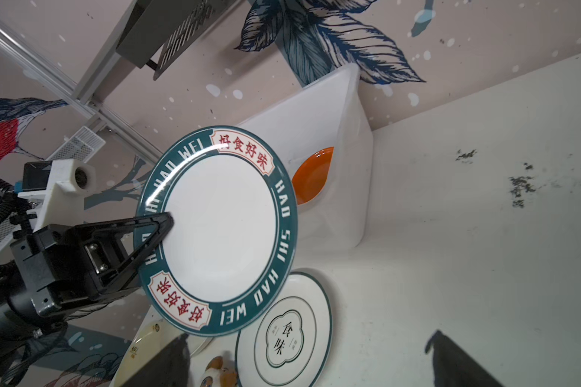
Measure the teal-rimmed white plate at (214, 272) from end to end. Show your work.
Actual span ~ 17.8 cm
Endpoints: (213, 127), (222, 334)
Span in the image = sqrt((222 - 213)**2 + (334 - 127)**2) = 207 px
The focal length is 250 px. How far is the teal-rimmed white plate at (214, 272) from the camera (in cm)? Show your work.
Depth = focal length * actual span / span in the image = 250 * 17.8 / 207 = 21.5 cm
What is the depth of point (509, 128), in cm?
37.2
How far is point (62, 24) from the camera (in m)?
0.542
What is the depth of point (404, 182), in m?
0.427
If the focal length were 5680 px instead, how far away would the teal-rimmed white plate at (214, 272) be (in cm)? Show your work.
Depth = focal length * actual span / span in the image = 5680 * 17.8 / 207 = 488.4 cm
